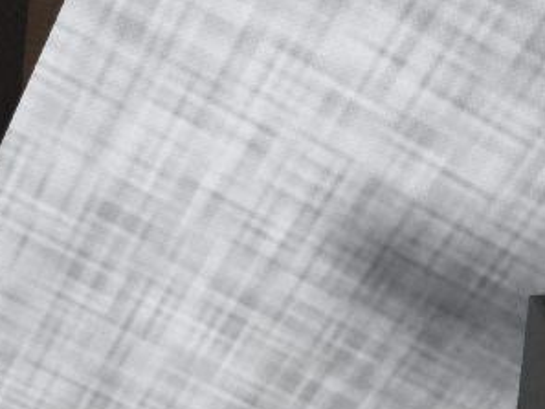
Depth reading at point (x=353, y=136) in centimeters? Round it. Digits only.
Answer:
19
Point (x=50, y=217) from point (x=353, y=136), distance in centimeters? Round it. Digits only.
Answer:
10
In this picture, how far from the camera is point (x=77, y=376) in centimeters? Round it. Digits only.
Answer:
23
Depth estimate for point (x=66, y=197), please. (Unit: centimeters) Round it. Digits only.
Answer:
21
Range to point (x=50, y=217) in centimeters? Round it. Digits only.
Answer:
21
How far from the camera would you say point (x=518, y=217) is in centimeters? Round it. Digits only.
Answer:
20
